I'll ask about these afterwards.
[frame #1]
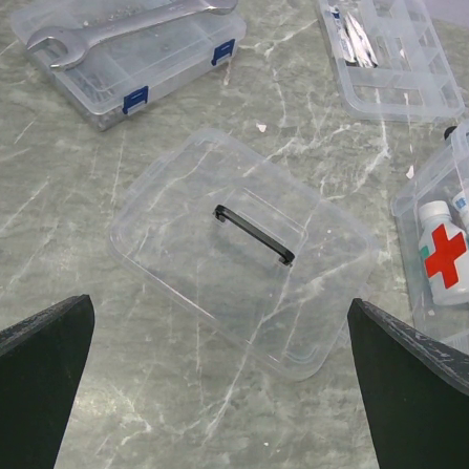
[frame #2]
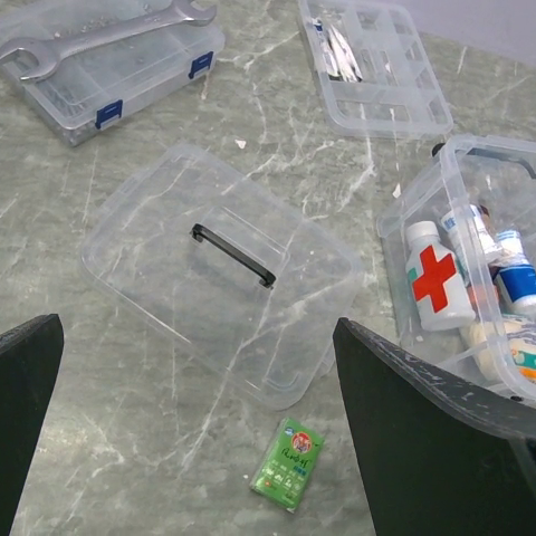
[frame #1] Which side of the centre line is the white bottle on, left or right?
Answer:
right
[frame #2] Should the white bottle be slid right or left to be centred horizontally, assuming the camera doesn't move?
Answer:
left
